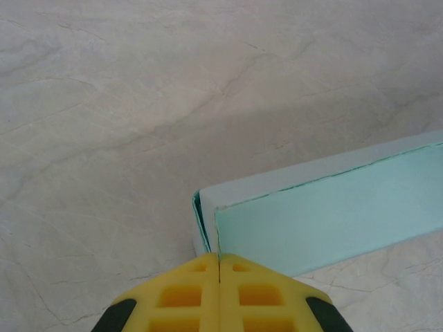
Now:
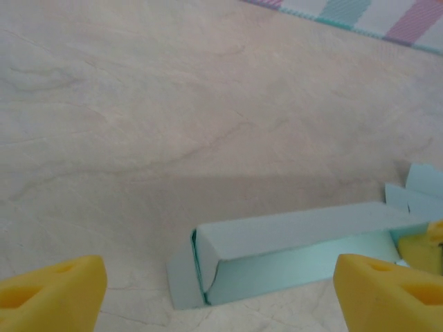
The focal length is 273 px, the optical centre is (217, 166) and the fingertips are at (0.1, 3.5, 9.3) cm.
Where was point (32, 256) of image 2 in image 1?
[43, 255]
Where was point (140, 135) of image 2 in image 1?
[136, 97]
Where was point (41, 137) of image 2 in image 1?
[26, 124]
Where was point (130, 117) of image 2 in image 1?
[121, 79]
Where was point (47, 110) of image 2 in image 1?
[27, 91]
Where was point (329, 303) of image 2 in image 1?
[402, 257]
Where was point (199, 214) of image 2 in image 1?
[222, 176]
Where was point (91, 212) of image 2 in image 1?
[96, 197]
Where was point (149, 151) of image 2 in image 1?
[150, 115]
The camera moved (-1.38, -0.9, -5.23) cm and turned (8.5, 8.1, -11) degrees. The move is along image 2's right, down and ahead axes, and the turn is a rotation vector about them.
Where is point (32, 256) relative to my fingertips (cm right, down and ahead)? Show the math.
Same point in image 1: (43, 255)
Lens distortion: small
Corrected for the turn = (43, 255) rotated by (-8.5, -8.1, 11) degrees = (-51, 270)
Parallax in x = -51 − 32 = -83 px
Pixels from centre = -51 − 217 = -268 px
Depth = (focal length × move right − pixels from centre × move ahead) / parallax = (273 × (-1.38) − (-268) × (-5.23)) / (-83) = (-376.74 − 1401.64) / (-83) = -1778.38 / (-83) = 21.4 cm
Right of the camera ≈ -14.7 cm
Down from the camera ≈ 7.1 cm
From the fingertips = (right, down, depth) − fingertips = (-14.7, 7.1, 21.4) − (0.1, 3.5, 9.3) = (-14.8, 3.6, 12.1) cm
If I closed now, would that point be between the fingertips? no
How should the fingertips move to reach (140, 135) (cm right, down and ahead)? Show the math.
Same point in image 1: (136, 97)
Lens distortion: small
Corrected for the turn = (136, 97) rotated by (-8.5, -8.1, 11) degrees = (107, 118)
Parallax in x = 107 − 140 = -33 px
Pixels from centre = 107 − 217 = -110 px
Depth = (focal length × move right − pixels from centre × move ahead) / parallax = (273 × (-1.38) − (-110) × (-5.23)) / (-33) = (-376.74 − 575.3) / (-33) = -952.04 / (-33) = 28.8 cm
Right of the camera ≈ -8.2 cm
Down from the camera ≈ -3.4 cm
From the fingertips = (right, down, depth) − fingertips = (-8.2, -3.4, 28.8) − (0.1, 3.5, 9.3) = (-8.3, -6.9, 19.5) cm
If I closed now, would that point be between the fingertips? no
